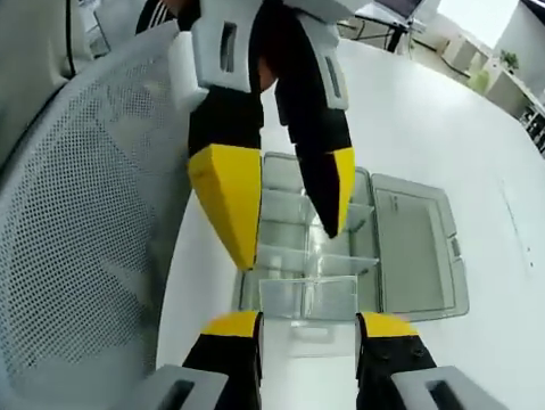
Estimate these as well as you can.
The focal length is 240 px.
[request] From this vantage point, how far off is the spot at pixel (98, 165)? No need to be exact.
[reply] Measured from the camera, the spot at pixel (98, 165) is 8 inches away.
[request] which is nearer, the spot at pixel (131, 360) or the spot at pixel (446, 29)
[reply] In this photo, of the spot at pixel (131, 360) and the spot at pixel (446, 29), the one closer to the camera is the spot at pixel (131, 360).
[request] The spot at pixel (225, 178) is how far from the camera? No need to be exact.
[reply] The spot at pixel (225, 178) lies at roughly 3 inches from the camera.
